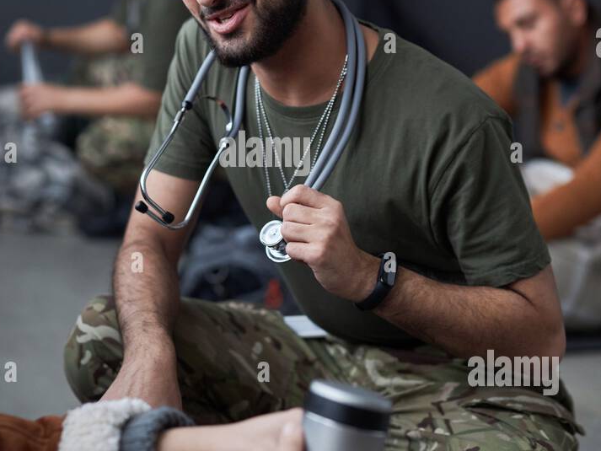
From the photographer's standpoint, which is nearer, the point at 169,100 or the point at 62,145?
the point at 169,100

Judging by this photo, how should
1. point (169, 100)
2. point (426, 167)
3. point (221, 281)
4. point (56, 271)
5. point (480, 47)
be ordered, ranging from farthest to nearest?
point (480, 47) > point (56, 271) > point (221, 281) > point (169, 100) > point (426, 167)

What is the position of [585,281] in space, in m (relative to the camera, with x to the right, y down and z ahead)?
(0.82, 0.16, 3.27)

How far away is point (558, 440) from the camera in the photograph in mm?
1689

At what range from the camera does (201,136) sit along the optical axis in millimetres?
1857

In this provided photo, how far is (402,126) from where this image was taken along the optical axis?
1.64 metres

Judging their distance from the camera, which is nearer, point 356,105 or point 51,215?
point 356,105

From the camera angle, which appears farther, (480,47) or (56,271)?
(480,47)

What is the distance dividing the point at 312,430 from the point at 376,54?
80 centimetres

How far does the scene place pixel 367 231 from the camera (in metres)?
1.69

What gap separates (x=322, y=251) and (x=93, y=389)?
1.84ft

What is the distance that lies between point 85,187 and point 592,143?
79.1 inches

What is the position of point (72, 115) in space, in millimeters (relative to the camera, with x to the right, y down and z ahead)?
(-833, -403, 4087)

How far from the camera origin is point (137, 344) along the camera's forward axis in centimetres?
166

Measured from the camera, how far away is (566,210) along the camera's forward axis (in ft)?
10.1

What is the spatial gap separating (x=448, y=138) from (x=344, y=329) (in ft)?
1.33

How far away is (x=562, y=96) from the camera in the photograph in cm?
336

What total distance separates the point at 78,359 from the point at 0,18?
4.00m

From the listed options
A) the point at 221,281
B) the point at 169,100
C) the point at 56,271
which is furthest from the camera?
the point at 56,271

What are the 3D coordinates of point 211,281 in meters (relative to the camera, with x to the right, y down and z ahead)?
(-0.24, 0.15, 3.08)

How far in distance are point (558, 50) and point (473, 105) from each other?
1.74 meters

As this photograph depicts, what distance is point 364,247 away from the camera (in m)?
1.70

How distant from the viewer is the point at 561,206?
3.08 meters
